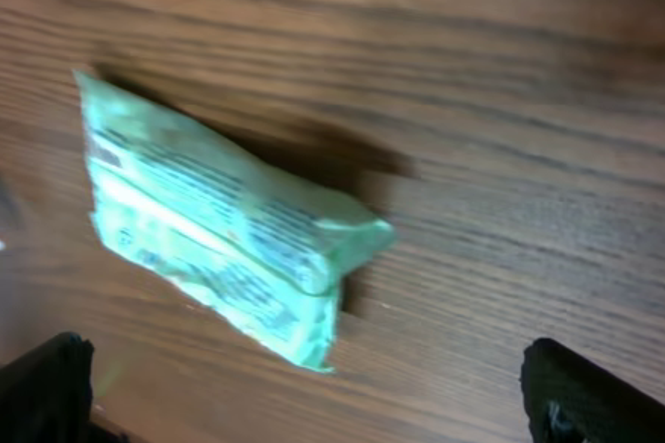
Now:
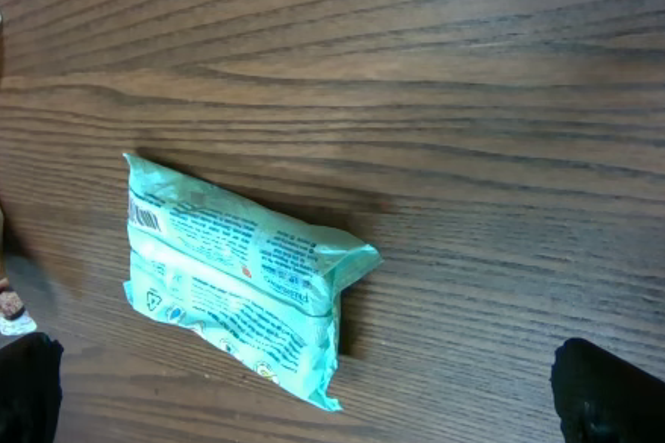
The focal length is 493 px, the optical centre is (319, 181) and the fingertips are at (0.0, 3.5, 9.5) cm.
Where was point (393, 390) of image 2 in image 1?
[392, 349]
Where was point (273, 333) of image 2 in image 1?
[263, 300]
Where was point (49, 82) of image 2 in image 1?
out of view
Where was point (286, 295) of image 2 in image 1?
[278, 267]
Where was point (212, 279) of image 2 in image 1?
[192, 233]
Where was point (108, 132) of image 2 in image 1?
[56, 39]
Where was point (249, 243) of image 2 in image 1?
[234, 207]
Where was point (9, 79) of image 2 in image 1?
out of view
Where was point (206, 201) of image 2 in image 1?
[182, 144]
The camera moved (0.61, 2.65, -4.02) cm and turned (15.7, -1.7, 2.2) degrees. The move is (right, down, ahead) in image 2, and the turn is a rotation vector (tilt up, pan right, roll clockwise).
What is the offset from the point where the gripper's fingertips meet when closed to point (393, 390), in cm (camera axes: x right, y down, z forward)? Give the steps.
In image 1: (392, 349)
Lens distortion: small
Corrected for the turn = (392, 349) rotated by (-15.7, 1.7, -2.2) degrees = (429, 518)
Disparity in y = 518 − 390 = 128 px
Pixels from centre = 518 − 181 = 337 px
Depth = (focal length × move down − pixels from centre × move ahead) ÷ disparity = (493 × 2.65 − 337 × (-4.02)) ÷ 128 = (1306.45 − (-1354.74)) ÷ 128 = 2661.19 ÷ 128 = 20.8 cm
Right of the camera = (x − centre x) × depth ÷ focal length = (393 − 319) × 20.8 ÷ 493 = 3.1 cm
Down from the camera = (y − centre y) × depth ÷ focal length = (390 − 181) × 20.8 ÷ 493 = 8.8 cm
Offset = (right, down, depth) − fingertips = (3.1, 8.8, 20.8) − (0.0, 3.5, 9.5) = (3.1, 5.3, 11.3) cm
Would the fingertips close on that exact spot? no
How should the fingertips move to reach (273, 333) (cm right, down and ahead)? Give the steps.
In image 1: (263, 300)
Lens distortion: small
Corrected for the turn = (263, 300) rotated by (-15.7, 1.7, -2.2) degrees = (280, 459)
Disparity in y = 459 − 333 = 126 px
Pixels from centre = 459 − 181 = 278 px
Depth = (focal length × move down − pixels from centre × move ahead) ÷ disparity = (493 × 2.65 − 278 × (-4.02)) ÷ 126 = (1306.45 − (-1117.56)) ÷ 126 = 2424.01 ÷ 126 = 19.2 cm
Right of the camera = (x − centre x) × depth ÷ focal length = (273 − 319) × 19.2 ÷ 493 = -1.8 cm
Down from the camera = (y − centre y) × depth ÷ focal length = (333 − 181) × 19.2 ÷ 493 = 5.9 cm
Offset = (right, down, depth) − fingertips = (-1.8, 5.9, 19.2) − (0.0, 3.5, 9.5) = (-1.8, 2.4, 9.7) cm
Would the fingertips close on that exact spot? no
